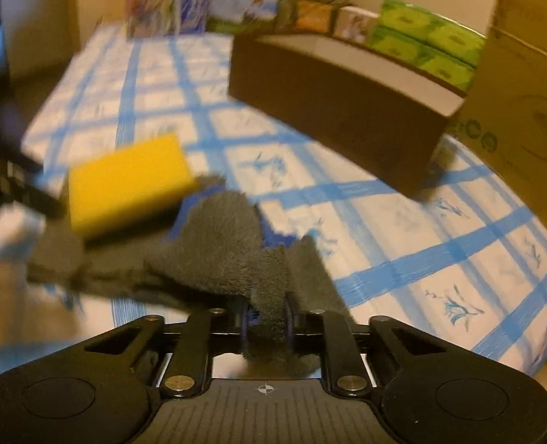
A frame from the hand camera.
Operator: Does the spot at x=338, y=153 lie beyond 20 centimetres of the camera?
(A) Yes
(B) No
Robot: (A) Yes
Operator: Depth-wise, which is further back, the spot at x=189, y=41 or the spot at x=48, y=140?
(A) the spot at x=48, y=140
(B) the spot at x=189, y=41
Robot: (B) the spot at x=189, y=41
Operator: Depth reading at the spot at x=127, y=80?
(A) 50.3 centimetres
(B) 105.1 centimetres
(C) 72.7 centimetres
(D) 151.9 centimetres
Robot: (A) 50.3 centimetres
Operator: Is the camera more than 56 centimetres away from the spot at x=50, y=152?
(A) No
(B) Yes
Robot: (A) No
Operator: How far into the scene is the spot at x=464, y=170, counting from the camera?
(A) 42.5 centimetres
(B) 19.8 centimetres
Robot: (A) 42.5 centimetres
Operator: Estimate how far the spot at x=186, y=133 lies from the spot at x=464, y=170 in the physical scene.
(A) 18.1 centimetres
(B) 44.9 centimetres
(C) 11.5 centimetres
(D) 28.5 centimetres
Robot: (B) 44.9 centimetres
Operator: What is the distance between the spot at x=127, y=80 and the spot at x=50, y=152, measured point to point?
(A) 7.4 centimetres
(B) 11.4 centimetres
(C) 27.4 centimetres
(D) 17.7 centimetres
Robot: (C) 27.4 centimetres
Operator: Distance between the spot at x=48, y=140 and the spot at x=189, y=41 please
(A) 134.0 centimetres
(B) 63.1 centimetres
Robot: (B) 63.1 centimetres
